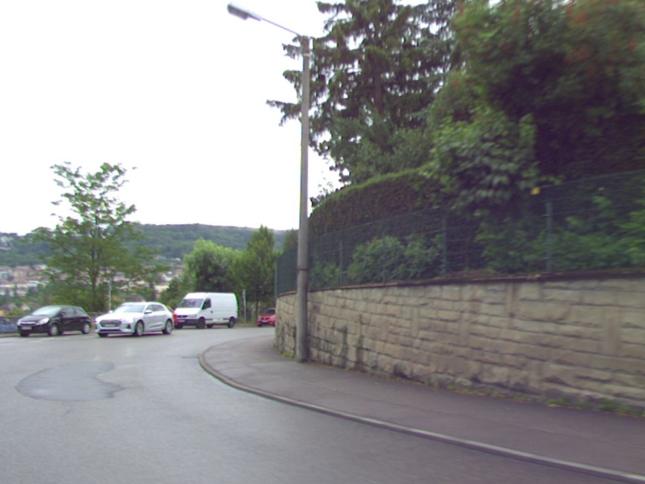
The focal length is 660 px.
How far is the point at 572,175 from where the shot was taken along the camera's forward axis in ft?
29.9

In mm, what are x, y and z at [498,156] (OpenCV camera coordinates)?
(2561, -1217, 9504)

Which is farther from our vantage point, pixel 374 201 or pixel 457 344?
pixel 374 201

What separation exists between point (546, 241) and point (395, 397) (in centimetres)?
326

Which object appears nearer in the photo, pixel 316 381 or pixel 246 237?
pixel 316 381

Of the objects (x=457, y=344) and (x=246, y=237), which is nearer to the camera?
(x=457, y=344)

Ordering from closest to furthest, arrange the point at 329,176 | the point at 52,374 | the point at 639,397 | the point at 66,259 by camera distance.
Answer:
the point at 639,397
the point at 52,374
the point at 329,176
the point at 66,259

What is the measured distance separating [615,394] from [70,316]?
31.5 m

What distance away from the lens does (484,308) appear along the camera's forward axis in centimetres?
1038

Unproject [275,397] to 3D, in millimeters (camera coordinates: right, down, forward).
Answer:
(-751, 2484, 10951)

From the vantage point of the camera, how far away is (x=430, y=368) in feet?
37.7

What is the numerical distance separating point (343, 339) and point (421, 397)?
17.0 feet

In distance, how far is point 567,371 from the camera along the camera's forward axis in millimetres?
8781

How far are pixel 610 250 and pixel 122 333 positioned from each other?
26.4 metres

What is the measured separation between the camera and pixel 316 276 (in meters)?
18.0

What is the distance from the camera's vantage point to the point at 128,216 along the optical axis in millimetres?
46224

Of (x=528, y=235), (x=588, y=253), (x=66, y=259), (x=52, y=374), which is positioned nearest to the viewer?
(x=588, y=253)

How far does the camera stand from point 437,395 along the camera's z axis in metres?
9.83

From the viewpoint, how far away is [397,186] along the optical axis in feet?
46.1

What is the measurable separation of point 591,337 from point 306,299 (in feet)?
30.9

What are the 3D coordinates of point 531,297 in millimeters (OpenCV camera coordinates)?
(3085, 785, 9488)

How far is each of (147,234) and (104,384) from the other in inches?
1400

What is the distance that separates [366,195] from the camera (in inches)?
603
